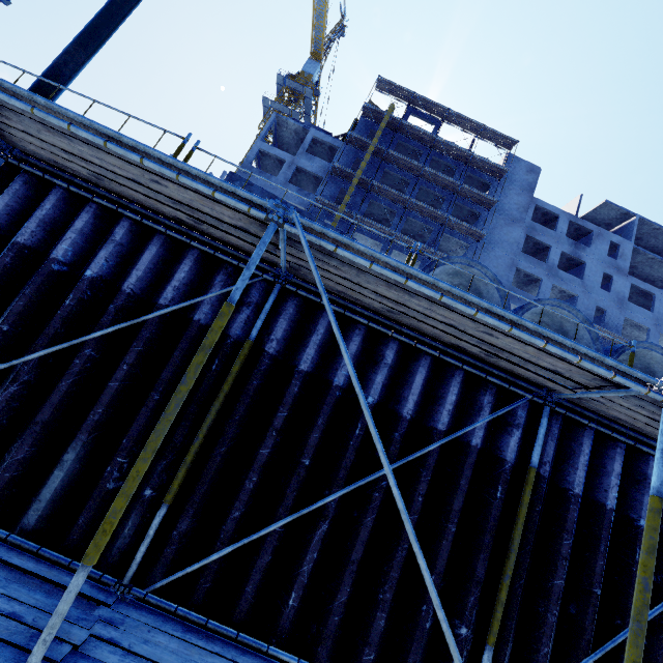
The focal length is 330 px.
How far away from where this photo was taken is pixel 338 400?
4344mm

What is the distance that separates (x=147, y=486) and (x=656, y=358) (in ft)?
26.9

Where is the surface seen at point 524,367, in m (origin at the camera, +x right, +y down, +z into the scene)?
(2.40, 0.44, 4.11)

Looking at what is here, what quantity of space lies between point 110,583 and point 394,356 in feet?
13.3

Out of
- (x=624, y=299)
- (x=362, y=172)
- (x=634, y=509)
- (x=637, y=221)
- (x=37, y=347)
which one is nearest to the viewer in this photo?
(x=37, y=347)

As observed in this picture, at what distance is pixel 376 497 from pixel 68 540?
3.45 metres

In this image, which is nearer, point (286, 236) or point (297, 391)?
point (286, 236)

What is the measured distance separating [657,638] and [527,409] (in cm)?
308

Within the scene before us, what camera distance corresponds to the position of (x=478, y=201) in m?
33.5

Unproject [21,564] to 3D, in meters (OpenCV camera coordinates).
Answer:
(-3.01, 2.26, 3.22)

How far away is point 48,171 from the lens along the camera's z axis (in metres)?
4.61

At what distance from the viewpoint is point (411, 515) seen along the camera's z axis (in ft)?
13.4

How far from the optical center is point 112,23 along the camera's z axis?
6.19 metres

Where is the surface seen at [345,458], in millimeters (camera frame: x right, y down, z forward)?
(175, 1587, 4145)

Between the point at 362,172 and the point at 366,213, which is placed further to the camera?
the point at 366,213

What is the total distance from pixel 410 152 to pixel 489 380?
38093 mm

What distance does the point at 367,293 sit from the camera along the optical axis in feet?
13.1

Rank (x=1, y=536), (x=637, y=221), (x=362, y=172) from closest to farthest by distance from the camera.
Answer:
1. (x=1, y=536)
2. (x=362, y=172)
3. (x=637, y=221)

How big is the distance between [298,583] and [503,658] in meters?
2.56

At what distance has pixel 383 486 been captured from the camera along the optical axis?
13.5 feet

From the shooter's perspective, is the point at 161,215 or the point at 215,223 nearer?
the point at 215,223

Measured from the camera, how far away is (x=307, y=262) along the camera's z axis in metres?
3.88

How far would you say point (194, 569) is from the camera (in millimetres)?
3623
